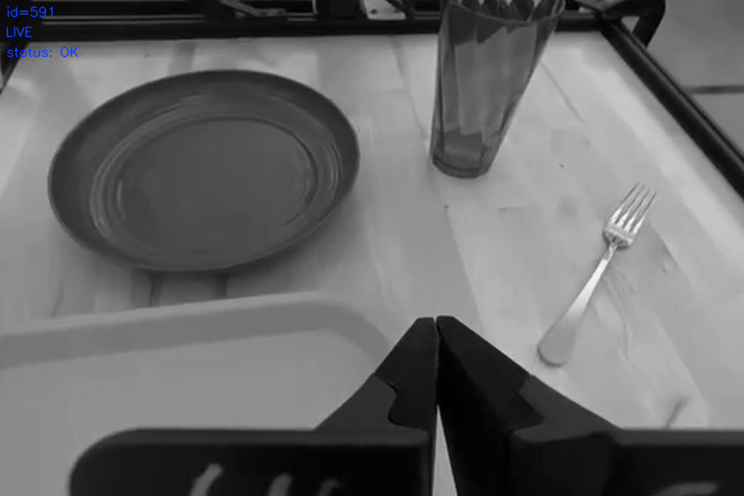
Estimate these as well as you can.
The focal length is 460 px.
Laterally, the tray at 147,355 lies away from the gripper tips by 170 mm to the left.
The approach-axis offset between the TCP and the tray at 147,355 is 165 mm.
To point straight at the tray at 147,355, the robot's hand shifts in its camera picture down.
